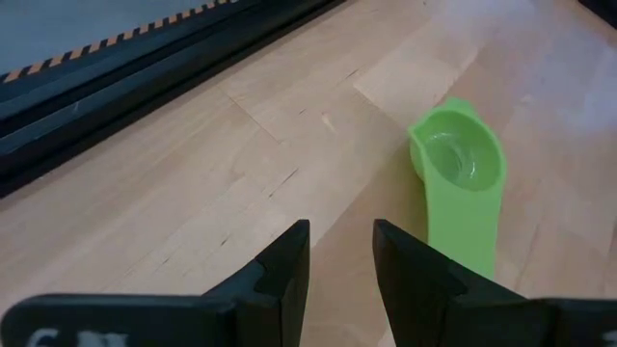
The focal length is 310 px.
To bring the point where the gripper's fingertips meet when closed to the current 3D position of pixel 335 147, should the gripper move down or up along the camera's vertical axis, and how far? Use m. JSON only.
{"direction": "up", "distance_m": 0.035}

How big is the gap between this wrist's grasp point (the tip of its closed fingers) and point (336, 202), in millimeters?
45

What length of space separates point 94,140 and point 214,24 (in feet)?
0.270

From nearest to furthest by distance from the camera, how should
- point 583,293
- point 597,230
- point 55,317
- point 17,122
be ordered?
point 55,317 < point 17,122 < point 583,293 < point 597,230

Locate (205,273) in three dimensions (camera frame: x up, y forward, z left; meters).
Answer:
(-0.038, 0.124, 0.042)

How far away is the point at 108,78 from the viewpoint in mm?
133

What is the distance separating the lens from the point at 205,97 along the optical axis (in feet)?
0.524

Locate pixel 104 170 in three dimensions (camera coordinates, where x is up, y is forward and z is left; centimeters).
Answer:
(0.3, 13.0, 8.7)

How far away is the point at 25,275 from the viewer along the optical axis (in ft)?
0.352

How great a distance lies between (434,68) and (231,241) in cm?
18.7

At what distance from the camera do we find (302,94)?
179 mm

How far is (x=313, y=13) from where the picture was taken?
209 millimetres

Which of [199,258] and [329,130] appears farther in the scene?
[329,130]

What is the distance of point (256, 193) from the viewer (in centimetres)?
14.5

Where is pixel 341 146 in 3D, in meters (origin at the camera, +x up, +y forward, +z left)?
(0.016, 0.171, -0.017)

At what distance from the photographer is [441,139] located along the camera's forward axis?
0.593ft

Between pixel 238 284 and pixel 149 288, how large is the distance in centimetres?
7.4

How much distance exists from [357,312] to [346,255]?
0.080 ft

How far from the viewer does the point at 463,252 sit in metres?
0.143

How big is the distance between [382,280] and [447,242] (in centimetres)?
6.3

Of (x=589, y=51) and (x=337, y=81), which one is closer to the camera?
(x=337, y=81)

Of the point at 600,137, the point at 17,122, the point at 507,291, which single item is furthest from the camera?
the point at 600,137

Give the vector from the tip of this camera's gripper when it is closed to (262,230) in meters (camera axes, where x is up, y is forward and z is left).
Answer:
(-0.005, 0.028, 0.032)

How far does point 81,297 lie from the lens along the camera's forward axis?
0.035 meters

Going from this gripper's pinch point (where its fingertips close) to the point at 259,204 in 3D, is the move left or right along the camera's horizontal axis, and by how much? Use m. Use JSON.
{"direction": "left", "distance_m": 0.034}

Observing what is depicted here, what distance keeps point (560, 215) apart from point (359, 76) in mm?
155
